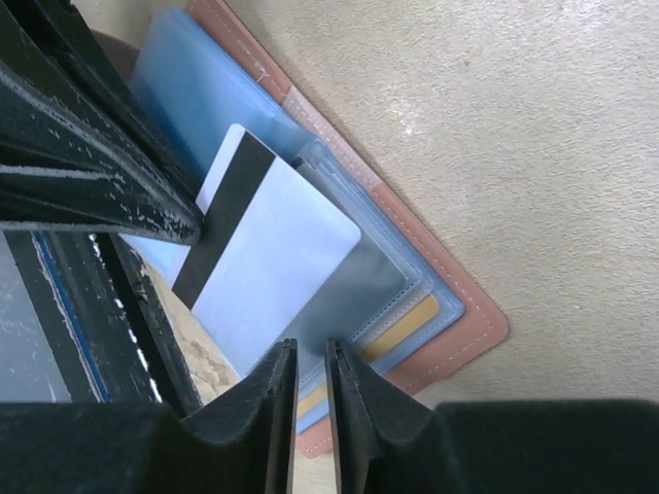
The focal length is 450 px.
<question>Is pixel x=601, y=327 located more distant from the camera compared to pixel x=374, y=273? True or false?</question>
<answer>False.</answer>
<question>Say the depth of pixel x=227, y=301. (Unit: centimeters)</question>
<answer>17.2</answer>
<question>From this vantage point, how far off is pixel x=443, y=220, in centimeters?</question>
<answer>13.3</answer>
